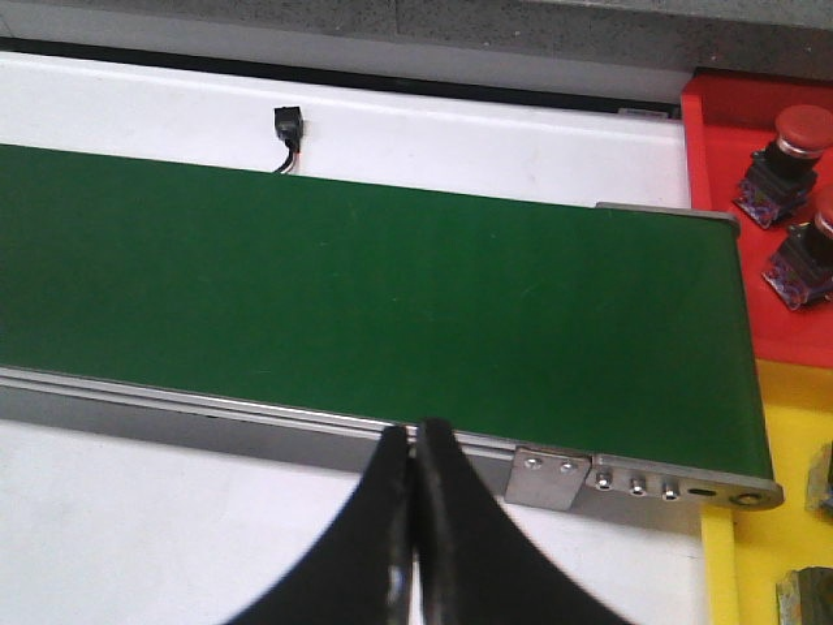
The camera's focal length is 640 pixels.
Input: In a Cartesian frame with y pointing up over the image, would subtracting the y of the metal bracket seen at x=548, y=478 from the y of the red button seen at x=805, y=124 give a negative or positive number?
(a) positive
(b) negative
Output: a
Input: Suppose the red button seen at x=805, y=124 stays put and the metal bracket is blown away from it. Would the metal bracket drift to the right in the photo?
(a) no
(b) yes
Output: a
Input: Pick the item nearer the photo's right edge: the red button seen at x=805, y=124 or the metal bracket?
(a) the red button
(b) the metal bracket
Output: a
